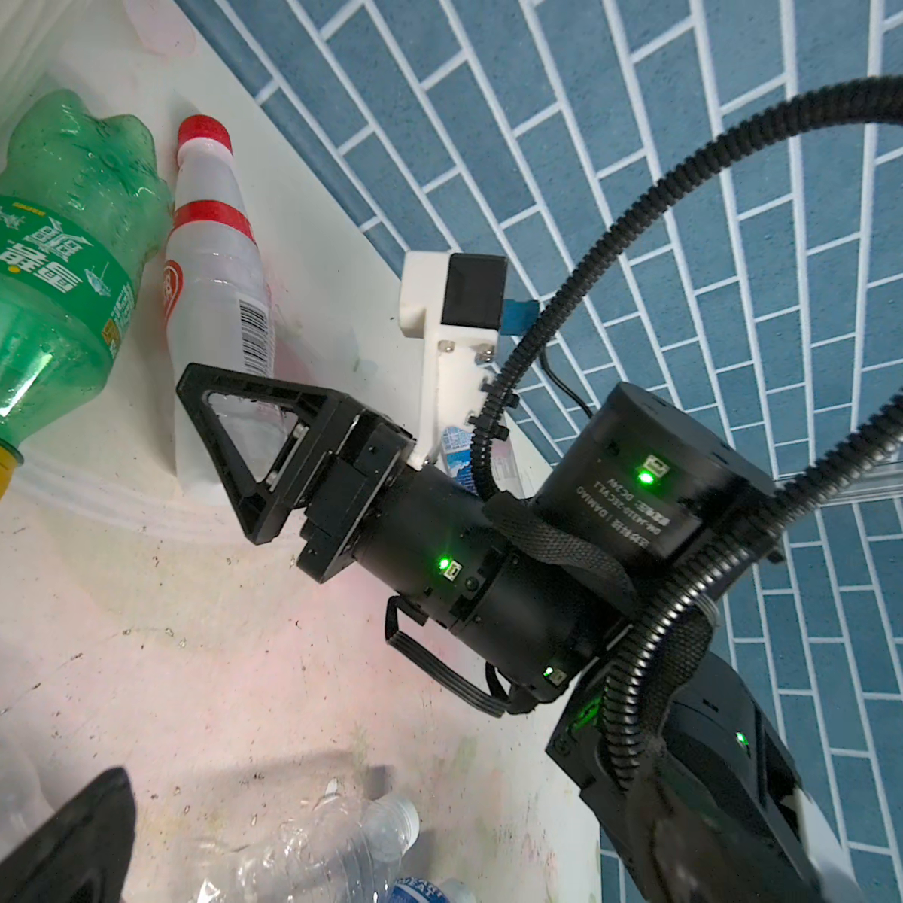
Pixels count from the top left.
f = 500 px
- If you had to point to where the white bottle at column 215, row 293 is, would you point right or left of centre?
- left
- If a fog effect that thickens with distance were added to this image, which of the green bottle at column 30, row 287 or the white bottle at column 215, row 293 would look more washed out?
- the white bottle
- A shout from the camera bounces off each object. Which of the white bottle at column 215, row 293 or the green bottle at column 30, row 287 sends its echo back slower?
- the white bottle
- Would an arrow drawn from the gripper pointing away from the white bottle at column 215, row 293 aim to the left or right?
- right
